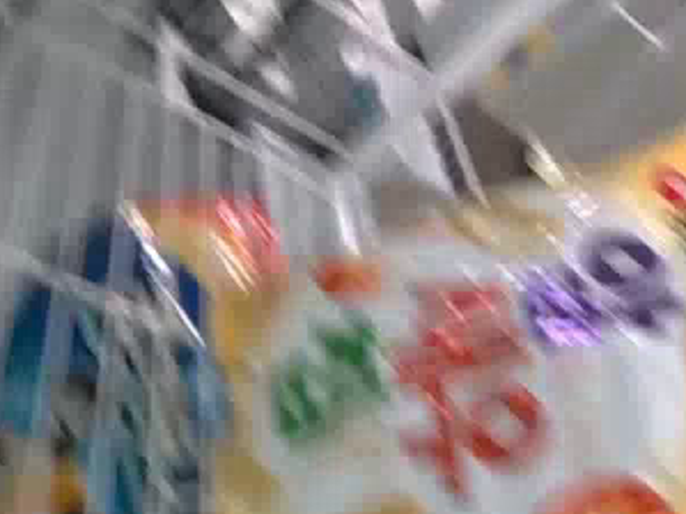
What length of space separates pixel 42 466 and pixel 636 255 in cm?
29.4

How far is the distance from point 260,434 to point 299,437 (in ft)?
0.066

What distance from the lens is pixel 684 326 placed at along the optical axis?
29.3cm

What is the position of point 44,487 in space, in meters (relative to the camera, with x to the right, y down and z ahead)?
(-0.140, 0.108, 0.436)

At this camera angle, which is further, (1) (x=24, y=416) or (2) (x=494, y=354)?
(1) (x=24, y=416)

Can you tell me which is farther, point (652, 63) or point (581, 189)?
point (652, 63)

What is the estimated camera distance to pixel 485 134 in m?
1.511

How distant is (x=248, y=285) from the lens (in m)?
0.393

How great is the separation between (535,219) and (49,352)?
10.60 inches

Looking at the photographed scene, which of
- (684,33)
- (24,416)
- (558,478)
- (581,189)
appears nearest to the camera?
(558,478)

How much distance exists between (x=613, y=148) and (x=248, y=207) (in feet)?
5.202

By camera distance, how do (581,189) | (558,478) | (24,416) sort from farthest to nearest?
(24,416) → (581,189) → (558,478)

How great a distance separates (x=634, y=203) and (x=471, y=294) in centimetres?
6.9

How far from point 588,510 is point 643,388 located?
42mm

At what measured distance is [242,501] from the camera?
0.335 m

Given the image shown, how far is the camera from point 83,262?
19.37 inches

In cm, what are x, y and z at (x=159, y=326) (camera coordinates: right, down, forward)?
(-9.0, 3.4, 45.2)

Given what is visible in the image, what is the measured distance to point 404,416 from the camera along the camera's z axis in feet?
1.010

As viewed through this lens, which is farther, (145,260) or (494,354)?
(145,260)

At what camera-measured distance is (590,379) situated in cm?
29.0

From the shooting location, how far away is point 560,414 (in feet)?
0.942

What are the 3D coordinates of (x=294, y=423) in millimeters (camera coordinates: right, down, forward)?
(-17, 59, 332)

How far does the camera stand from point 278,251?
511 mm
